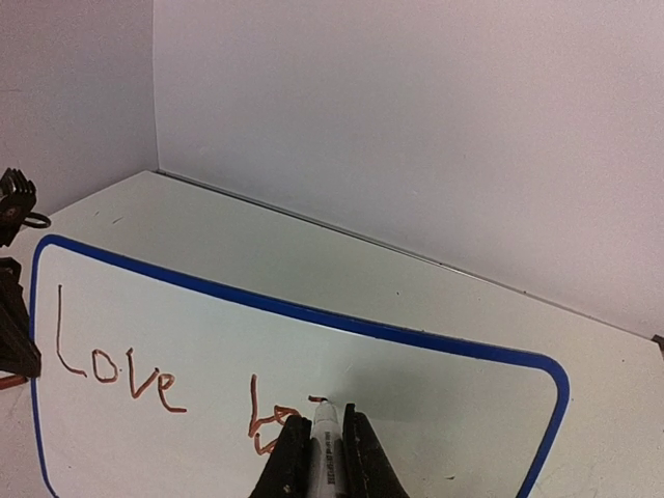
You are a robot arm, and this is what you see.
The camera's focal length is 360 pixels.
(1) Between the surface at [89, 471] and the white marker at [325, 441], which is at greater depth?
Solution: the surface at [89, 471]
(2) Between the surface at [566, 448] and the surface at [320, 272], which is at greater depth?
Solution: the surface at [320, 272]
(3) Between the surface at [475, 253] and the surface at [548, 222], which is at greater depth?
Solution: the surface at [475, 253]
